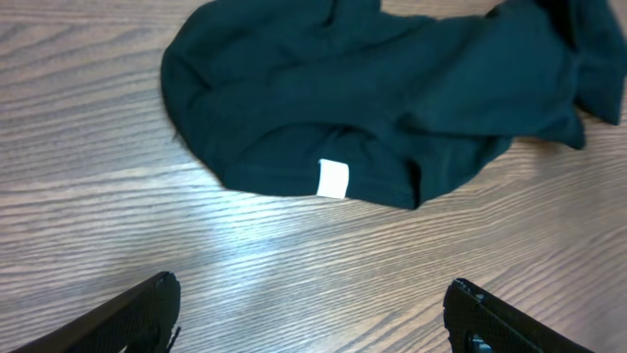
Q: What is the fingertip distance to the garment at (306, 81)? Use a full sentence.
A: The gap between the jaw tips and the garment at (306, 81) is about 9.1 inches.
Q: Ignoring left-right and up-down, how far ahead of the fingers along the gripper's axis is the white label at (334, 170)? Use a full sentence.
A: The gripper's remaining advance to be level with the white label at (334, 170) is 7.7 inches.
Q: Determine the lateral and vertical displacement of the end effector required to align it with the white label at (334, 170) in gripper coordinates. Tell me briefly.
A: You'd move 0.7 inches right and 2.0 inches down.
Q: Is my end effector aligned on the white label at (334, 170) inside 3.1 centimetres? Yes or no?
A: no
